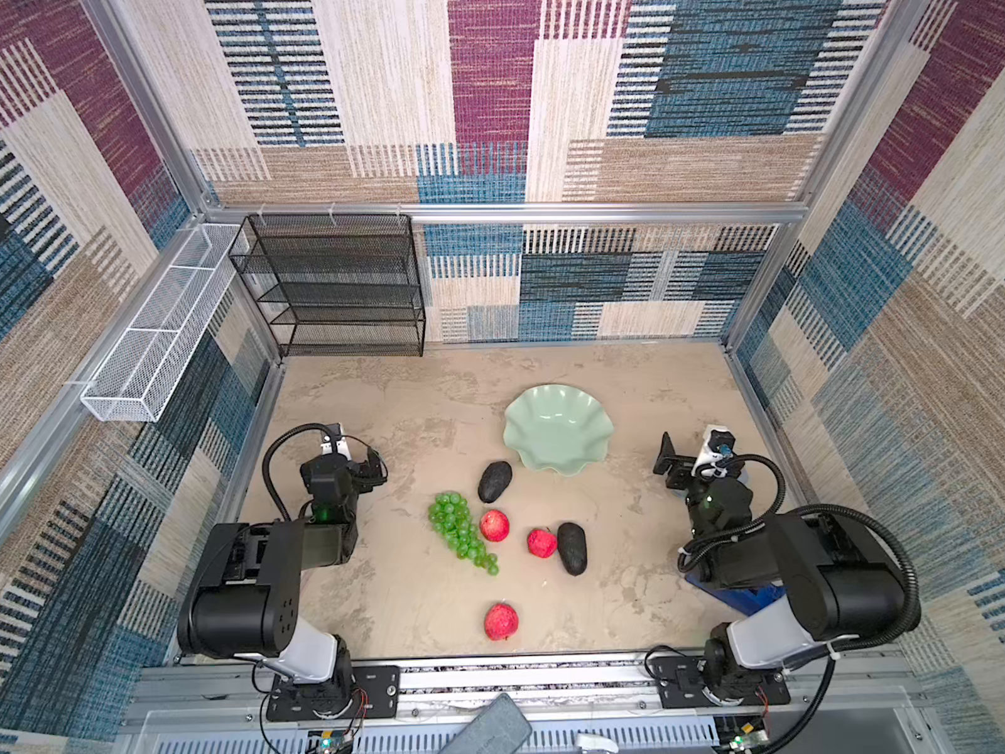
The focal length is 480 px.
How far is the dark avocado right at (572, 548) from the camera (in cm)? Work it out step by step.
Actual size ≈ 9.0 cm
Edge pixels: (572, 521), (572, 574)
Size in pixels = 574 − 521 = 53 px
Depth = focal length × actual size ÷ size in pixels = 480 × 9.0 ÷ 53 = 81.5 cm
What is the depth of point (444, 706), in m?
0.739
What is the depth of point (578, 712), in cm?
73.4
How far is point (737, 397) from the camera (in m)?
1.131
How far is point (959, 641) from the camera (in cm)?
69.7
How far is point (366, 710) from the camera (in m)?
0.729
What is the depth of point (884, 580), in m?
0.463
